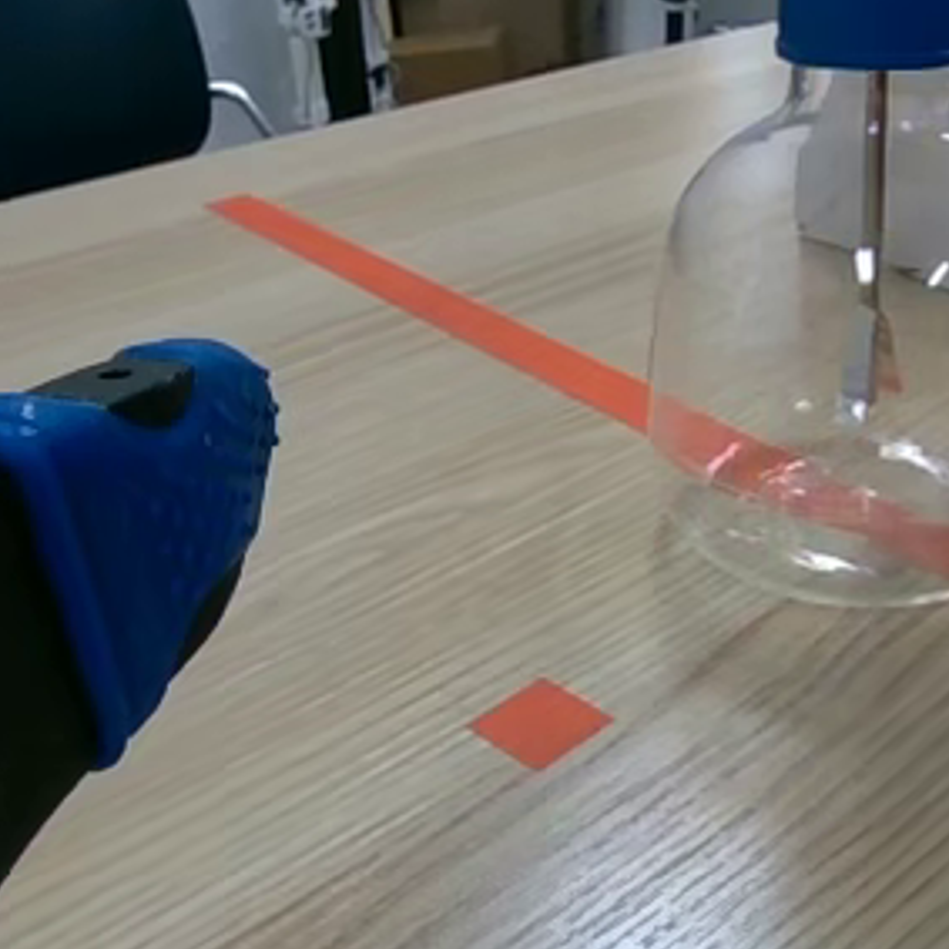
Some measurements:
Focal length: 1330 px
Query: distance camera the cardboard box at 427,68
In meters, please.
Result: 2.430m
